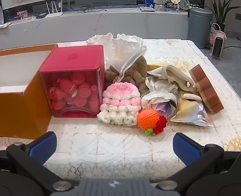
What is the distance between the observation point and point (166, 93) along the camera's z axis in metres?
0.353

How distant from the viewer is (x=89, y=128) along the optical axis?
341 mm

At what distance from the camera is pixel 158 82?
1.211ft

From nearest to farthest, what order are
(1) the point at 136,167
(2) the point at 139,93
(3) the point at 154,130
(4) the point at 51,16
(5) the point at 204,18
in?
(1) the point at 136,167
(3) the point at 154,130
(2) the point at 139,93
(5) the point at 204,18
(4) the point at 51,16

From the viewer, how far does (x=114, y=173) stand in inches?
11.31

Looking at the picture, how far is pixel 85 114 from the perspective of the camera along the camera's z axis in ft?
1.194

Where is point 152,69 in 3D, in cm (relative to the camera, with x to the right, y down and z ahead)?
(7.3, -6.5, 41.0)

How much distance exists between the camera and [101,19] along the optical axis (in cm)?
164.0

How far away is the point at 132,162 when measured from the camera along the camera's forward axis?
288mm

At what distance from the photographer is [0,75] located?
44.5 cm

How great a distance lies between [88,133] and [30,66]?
25.2 centimetres

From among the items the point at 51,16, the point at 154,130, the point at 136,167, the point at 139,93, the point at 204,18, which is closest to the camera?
the point at 136,167

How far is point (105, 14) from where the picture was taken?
5.305 ft

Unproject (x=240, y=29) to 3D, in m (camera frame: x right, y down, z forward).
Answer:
(1.583, -0.870, 1.871)

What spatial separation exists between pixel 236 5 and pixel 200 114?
2.192 m

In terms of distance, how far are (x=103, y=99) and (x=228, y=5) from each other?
218.7cm

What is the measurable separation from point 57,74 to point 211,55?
4.993 ft

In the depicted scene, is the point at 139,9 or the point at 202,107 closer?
the point at 202,107

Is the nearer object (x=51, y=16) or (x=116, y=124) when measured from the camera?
(x=116, y=124)

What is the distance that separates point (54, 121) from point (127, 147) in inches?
6.29

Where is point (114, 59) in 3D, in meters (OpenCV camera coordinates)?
(-0.015, -0.095, 0.442)

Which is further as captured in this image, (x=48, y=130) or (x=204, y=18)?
(x=204, y=18)

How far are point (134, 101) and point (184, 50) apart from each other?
0.384m
